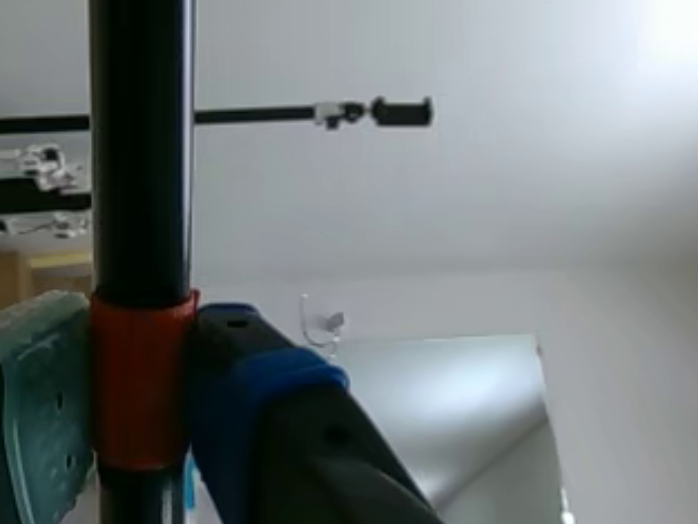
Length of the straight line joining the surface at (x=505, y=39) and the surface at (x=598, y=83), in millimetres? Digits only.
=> 286
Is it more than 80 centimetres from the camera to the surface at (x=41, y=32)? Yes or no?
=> yes
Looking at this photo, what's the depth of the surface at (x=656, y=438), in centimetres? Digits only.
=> 263.5
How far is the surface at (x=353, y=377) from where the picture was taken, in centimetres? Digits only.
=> 265.5
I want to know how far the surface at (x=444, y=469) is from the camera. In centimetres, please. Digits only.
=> 257.9
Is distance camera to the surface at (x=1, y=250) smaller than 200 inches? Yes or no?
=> yes
